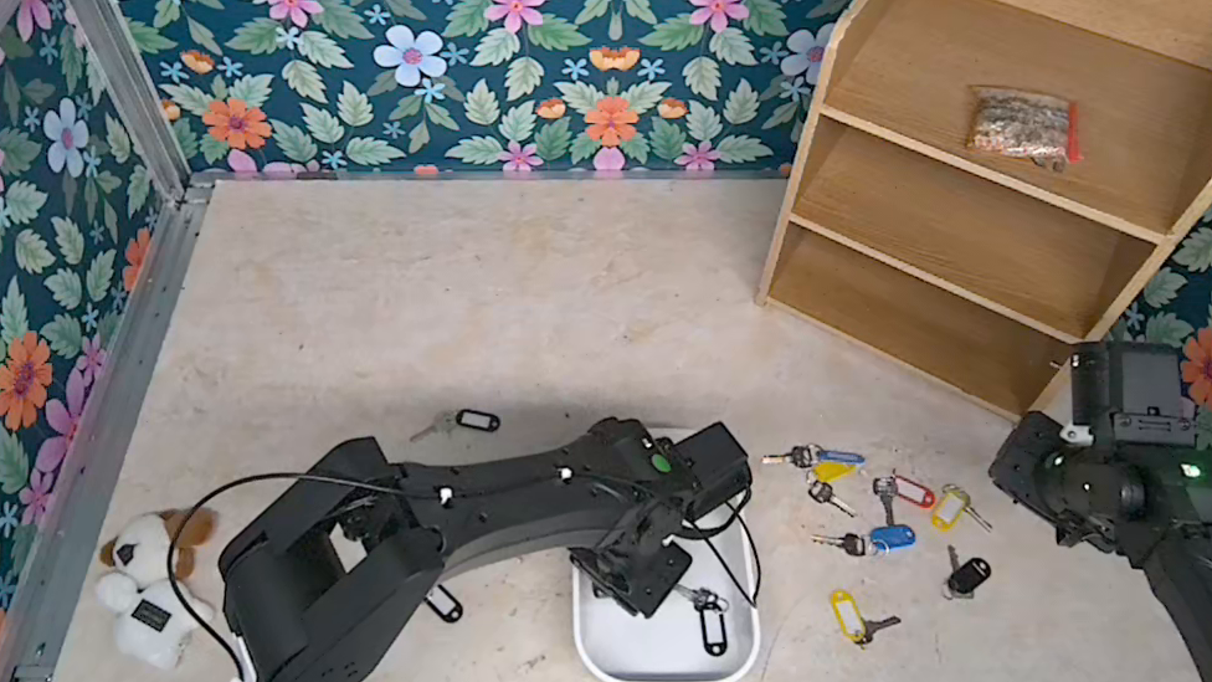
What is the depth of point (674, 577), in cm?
77.2
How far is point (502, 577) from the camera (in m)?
0.891
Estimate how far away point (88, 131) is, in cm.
107.5
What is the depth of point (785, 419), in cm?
101.6
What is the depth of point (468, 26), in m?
1.093
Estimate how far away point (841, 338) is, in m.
1.049
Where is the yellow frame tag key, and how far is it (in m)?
(859, 629), 0.851 m
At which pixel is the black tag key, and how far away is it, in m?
(474, 420), 0.994 m
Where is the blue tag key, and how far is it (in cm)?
(899, 536), 91.2 cm
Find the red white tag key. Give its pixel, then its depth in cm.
(890, 487), 94.4 cm
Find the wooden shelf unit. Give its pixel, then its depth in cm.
(1012, 122), 79.9 cm
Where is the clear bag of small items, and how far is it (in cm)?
(1047, 131), 78.7 cm
